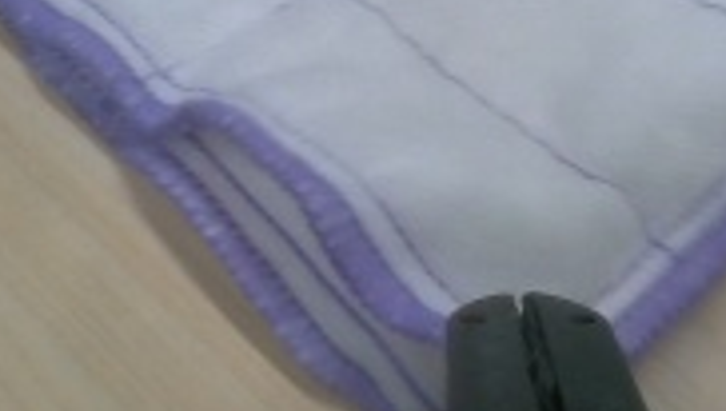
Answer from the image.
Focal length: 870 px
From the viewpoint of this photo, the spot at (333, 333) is 14 centimetres away.
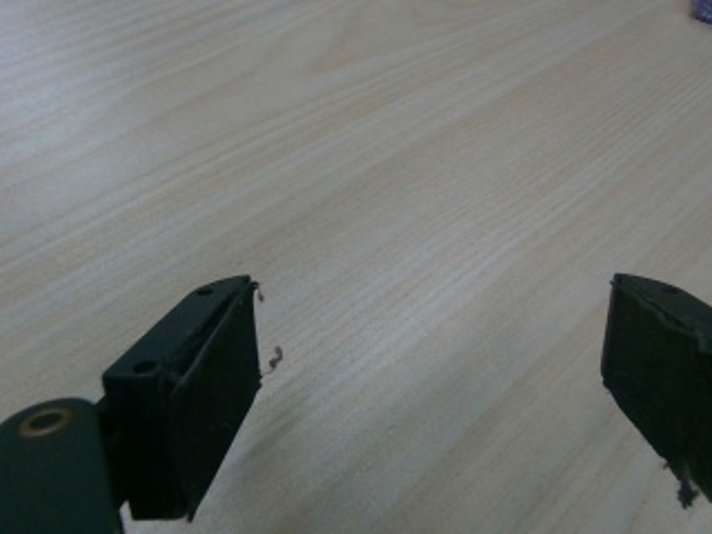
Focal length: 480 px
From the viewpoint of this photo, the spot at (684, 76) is 20 centimetres away.
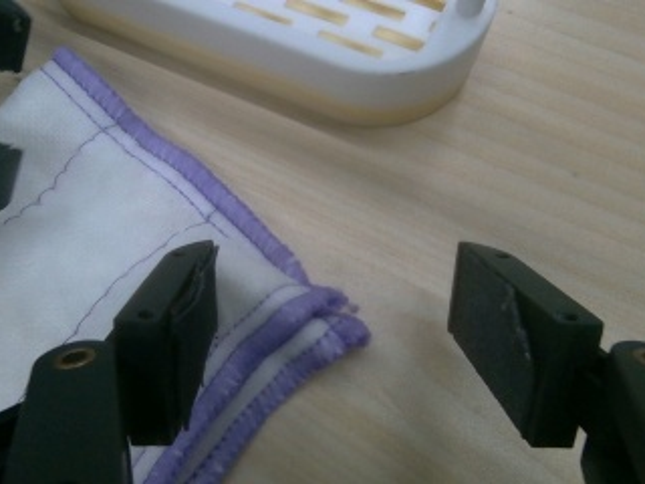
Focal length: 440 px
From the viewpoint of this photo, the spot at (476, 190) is 14 centimetres away.
